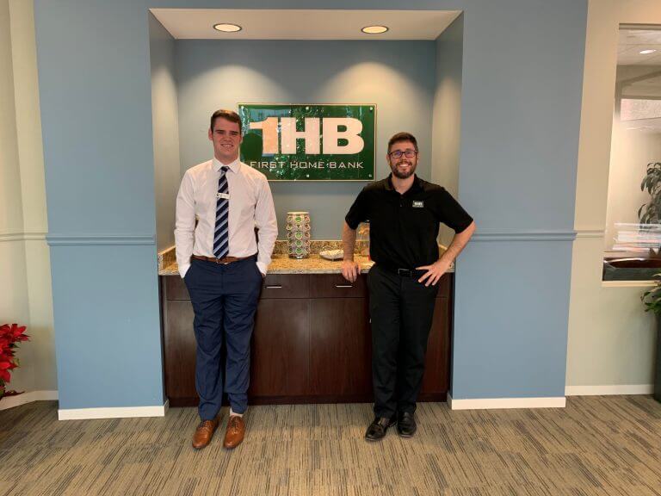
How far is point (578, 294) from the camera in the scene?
3348 mm

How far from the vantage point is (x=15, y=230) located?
314cm

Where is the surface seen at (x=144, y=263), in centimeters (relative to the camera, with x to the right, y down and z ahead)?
(-110, 9, 294)

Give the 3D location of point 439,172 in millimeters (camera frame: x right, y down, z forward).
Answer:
(751, -519, 3422)

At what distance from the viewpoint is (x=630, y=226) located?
11.3 feet

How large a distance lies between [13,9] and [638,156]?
412 cm

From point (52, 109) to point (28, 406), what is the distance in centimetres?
189

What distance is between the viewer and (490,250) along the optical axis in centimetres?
305

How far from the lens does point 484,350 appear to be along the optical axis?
3.13 m

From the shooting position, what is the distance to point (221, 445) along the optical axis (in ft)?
8.94

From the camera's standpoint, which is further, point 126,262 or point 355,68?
point 355,68

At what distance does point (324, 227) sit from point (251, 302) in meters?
0.98

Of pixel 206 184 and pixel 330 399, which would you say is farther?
pixel 330 399

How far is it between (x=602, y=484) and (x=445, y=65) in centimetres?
254

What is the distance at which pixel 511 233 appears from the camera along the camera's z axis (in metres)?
3.03

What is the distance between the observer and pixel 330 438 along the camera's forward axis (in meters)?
2.79

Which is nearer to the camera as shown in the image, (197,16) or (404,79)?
(197,16)

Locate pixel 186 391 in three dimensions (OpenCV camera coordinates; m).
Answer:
(-0.90, 0.90, 3.11)

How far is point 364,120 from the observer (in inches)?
137

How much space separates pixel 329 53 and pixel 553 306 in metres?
2.25

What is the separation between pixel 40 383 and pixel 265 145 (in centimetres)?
219
